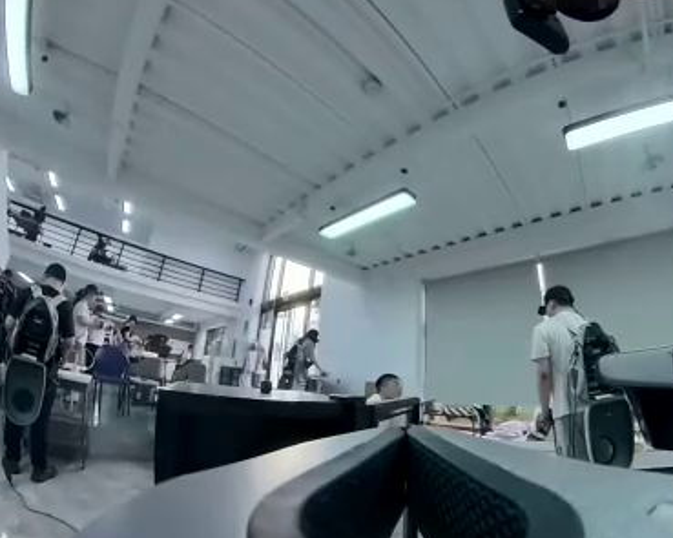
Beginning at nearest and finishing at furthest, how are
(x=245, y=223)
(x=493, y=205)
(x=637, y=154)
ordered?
(x=637, y=154) < (x=493, y=205) < (x=245, y=223)

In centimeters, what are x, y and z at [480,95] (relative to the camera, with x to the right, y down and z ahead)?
(92.4, -123.3, 156.3)

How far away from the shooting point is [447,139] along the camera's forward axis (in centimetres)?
182.6

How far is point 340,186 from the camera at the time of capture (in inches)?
103.62

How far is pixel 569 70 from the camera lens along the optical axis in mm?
1101

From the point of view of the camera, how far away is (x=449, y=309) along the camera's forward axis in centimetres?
360.4

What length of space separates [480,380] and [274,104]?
365.9 cm

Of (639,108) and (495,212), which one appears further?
(495,212)

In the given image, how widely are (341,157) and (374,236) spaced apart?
4.790 ft

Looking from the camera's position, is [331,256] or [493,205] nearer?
[493,205]

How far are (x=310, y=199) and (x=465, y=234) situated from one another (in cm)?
197.7

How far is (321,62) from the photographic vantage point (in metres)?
1.596

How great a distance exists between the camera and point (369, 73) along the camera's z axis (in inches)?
63.68

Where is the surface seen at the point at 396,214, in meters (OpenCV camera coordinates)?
(0.680, -0.645, 3.122)

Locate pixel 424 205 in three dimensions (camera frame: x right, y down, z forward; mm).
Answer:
(929, -712, 2859)

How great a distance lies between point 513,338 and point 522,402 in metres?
0.810

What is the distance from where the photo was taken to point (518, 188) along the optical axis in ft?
7.560

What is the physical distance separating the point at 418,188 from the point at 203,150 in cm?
209.2

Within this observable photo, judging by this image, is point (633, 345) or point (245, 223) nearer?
point (633, 345)

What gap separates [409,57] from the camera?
1.444m

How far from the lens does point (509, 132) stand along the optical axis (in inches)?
68.82

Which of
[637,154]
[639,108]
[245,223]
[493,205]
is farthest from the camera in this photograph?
[245,223]

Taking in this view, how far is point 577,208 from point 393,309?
2.906 meters
